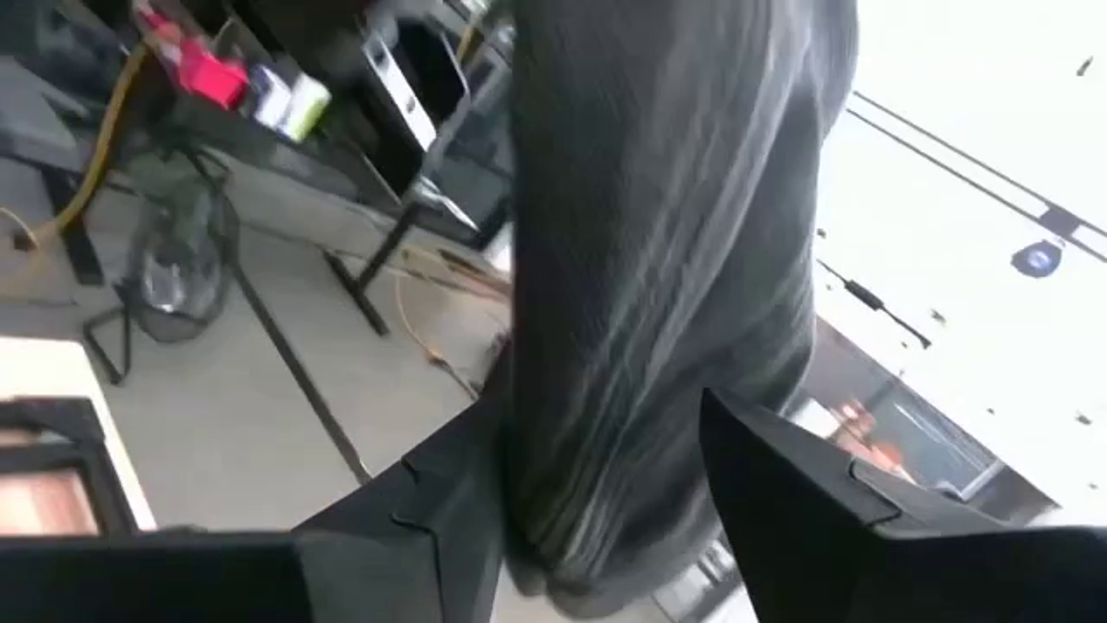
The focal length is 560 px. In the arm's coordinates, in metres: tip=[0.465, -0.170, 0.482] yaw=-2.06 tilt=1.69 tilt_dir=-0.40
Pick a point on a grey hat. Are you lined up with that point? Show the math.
Grey hat: pixel (666, 260)
Spot straight below the gripper: (618, 406)
Error right in the picture ≈ -0.013 m, after correcting for the viewing angle (in raw pixels, the point is right of the landing spot)
Error up in the picture ≈ -0.012 m, after correcting for the viewing angle (in raw pixels, the point is above the landing spot)
Picture right, in the arm's axes = (cos(yaw), sin(yaw)) = (cos(-2.06), sin(-2.06)) = (-0.470, -0.883)
Picture up, in the arm's axes = (-sin(yaw), cos(yaw)) = (0.883, -0.470)
Move = error right * picture right + error up * picture up = -0.013 * (-0.470, -0.883) + (-0.012) * (0.883, -0.470) = (-0.004, 0.017) m
New position = tip + move = (0.465, -0.170) + (-0.004, 0.017) = (0.461, -0.153) m
Length of the move = sqrt((-0.004)^2 + 0.017^2) = 0.017 m
Lined up (within 0.02 m)? 0.017 < 0.02, so yes
